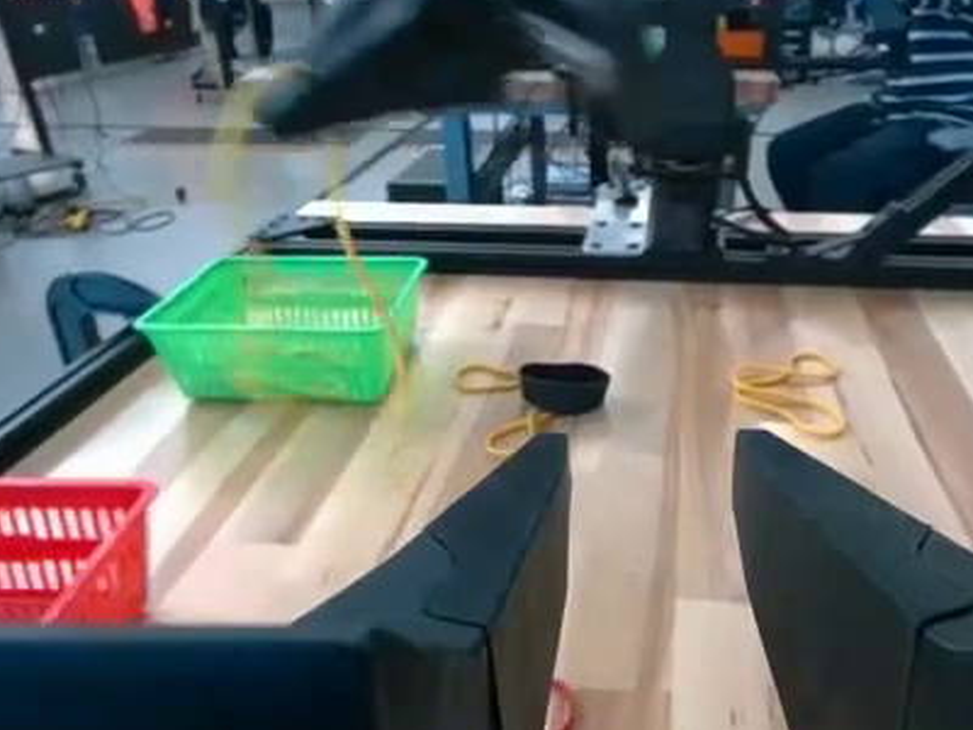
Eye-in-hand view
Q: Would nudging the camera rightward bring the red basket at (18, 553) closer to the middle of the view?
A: no
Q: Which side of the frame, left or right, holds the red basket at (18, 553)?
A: left
